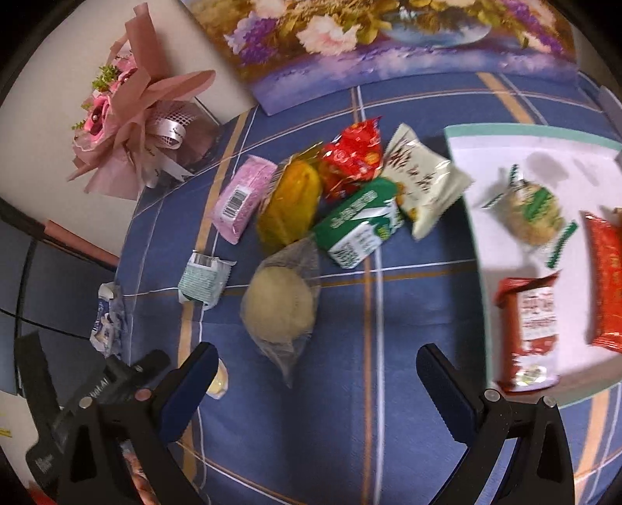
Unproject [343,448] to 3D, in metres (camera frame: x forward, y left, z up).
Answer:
(0.143, -0.022, -0.132)

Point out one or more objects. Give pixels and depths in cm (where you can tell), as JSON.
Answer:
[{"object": "white tray", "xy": [490, 155], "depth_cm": 15.4}, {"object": "pink bouquet", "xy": [132, 116]}, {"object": "green carton", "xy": [357, 229], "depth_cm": 15.3}, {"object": "flower painting", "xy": [350, 50]}, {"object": "wrapped bun", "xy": [278, 307], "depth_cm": 15.4}]

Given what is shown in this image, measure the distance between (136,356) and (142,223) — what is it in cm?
31.1

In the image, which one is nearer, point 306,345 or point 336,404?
point 336,404

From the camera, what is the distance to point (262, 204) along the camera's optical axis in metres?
0.200

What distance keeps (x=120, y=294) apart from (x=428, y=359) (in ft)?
1.788

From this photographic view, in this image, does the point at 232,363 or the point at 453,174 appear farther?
the point at 232,363

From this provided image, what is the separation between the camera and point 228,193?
240 mm

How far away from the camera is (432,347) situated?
9.2 centimetres

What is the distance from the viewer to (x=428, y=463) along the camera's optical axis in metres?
0.113

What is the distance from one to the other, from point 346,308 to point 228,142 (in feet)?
1.197

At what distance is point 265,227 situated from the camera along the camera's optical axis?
0.199 metres

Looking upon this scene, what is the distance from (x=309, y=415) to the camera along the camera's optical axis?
0.537ft

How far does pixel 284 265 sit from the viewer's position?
160mm

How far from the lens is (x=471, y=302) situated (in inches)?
5.50

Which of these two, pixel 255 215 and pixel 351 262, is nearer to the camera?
pixel 351 262

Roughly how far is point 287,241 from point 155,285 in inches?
10.59

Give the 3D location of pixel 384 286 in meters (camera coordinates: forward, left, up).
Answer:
(0.172, -0.052, -0.010)
